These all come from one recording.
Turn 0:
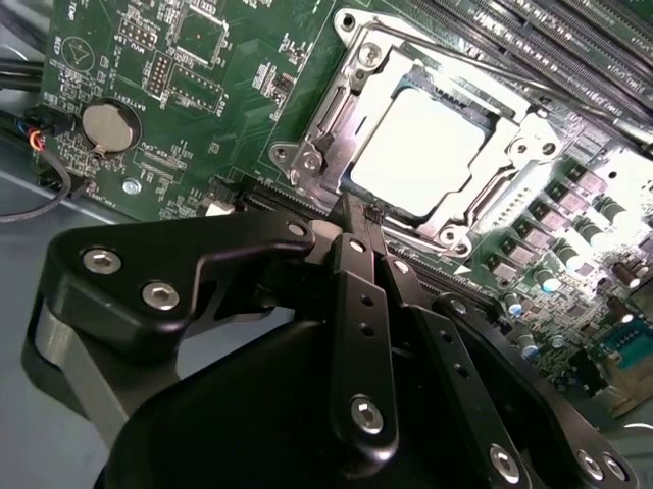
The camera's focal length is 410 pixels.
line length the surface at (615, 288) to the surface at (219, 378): 20.8 cm.
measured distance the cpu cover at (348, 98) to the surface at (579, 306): 15.8 cm.
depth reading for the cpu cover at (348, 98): 15.0 cm.
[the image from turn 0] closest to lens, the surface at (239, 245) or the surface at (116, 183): The surface at (239, 245).
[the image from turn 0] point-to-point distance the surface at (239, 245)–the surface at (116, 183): 11.8 cm.
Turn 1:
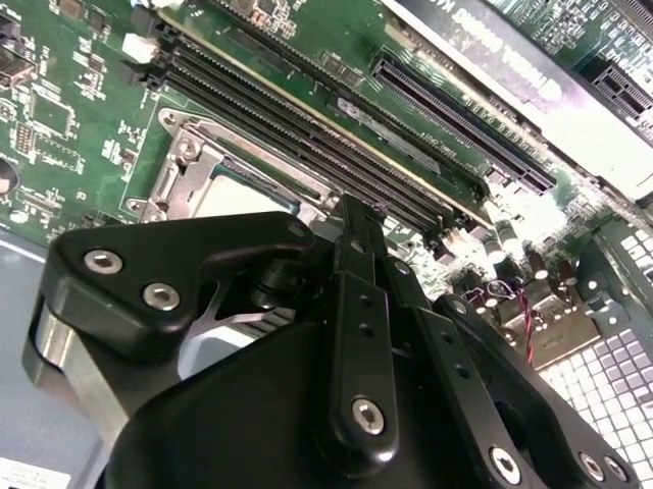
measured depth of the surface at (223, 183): 17.9 cm.
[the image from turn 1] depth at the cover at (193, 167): 17.6 cm.
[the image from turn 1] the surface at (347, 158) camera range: 17.1 cm.
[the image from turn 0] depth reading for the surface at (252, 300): 10.5 cm.
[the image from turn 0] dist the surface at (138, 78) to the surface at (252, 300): 10.8 cm.
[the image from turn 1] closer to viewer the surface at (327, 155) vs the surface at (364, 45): The surface at (364, 45).
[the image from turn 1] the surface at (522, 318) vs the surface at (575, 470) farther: The surface at (522, 318).
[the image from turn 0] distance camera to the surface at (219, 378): 6.7 cm.
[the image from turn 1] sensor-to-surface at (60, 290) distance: 6.6 cm.
